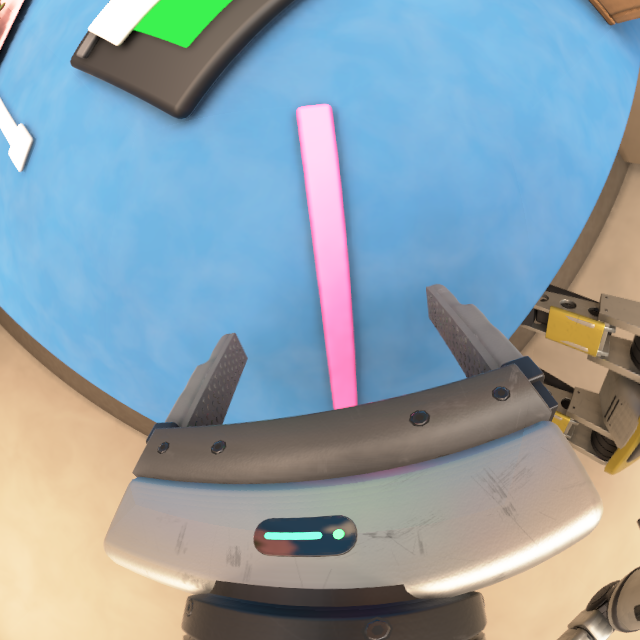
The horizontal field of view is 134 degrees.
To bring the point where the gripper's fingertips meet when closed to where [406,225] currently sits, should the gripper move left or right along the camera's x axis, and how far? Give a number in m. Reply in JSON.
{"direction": "right", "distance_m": 0.052}

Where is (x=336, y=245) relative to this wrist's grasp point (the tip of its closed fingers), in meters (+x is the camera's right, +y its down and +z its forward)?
(0.004, -0.050, 0.017)

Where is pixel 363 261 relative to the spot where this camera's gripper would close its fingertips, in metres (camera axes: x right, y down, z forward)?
(0.023, -0.043, 0.030)

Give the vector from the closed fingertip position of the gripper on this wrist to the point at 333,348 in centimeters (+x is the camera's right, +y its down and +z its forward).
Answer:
(0.4, 1.9, 5.4)

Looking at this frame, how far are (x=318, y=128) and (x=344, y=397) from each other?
0.206 m

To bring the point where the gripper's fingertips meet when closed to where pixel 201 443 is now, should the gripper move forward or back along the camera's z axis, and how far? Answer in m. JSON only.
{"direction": "back", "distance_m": 0.088}

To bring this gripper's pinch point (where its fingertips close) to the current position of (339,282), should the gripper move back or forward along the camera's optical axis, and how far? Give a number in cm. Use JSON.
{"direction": "forward", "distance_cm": 2.9}

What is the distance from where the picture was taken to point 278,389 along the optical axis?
0.781ft

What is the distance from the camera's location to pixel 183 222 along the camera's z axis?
0.556ft

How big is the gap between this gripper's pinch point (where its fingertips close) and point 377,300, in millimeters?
58

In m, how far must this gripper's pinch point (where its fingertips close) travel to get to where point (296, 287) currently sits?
0.053

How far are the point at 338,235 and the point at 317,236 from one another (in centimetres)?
1.3

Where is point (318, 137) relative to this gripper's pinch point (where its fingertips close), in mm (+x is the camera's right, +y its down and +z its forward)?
(-7, -111, -15)

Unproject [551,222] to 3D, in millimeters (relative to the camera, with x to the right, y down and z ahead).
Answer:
(190, -80, 157)

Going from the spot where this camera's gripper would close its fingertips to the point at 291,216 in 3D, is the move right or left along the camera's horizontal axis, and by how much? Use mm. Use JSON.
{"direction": "left", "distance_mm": 25}

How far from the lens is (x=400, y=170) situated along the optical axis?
0.152m

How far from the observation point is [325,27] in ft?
0.339

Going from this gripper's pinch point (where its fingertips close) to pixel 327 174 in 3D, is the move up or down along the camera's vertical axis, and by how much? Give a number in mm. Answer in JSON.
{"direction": "up", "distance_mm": 90}

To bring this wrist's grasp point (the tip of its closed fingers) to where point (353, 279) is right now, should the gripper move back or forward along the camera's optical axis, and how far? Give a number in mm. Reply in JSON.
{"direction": "forward", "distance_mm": 36}
